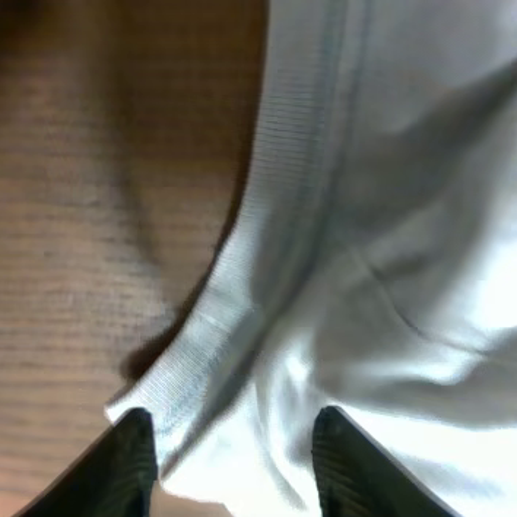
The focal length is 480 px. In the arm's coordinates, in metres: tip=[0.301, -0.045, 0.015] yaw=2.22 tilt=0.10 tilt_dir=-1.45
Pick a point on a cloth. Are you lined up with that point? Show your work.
Cloth: pixel (450, 292)
Where the gripper would land: (239, 358)
Offset right in the image ≈ 0.046 m
Offset up in the image ≈ 0.022 m
Image right, in the arm's axes = (cos(yaw), sin(yaw)) = (cos(2.22), sin(2.22)) = (-0.605, 0.797)
Image up, in the arm's axes = (-sin(yaw), cos(yaw)) = (-0.797, -0.605)
Move = offset right × image right + offset up × image up = 0.046 × (-0.605, 0.797) + 0.022 × (-0.797, -0.605) = (-0.045, 0.023) m
Goal = tip + move = (0.301, -0.045) + (-0.045, 0.023) = (0.256, -0.022) m
Distance to move = √((-0.045)² + 0.023²) = 0.051 m
Lined up (within 0.02 m)? 0.051 ≥ 0.02, so no
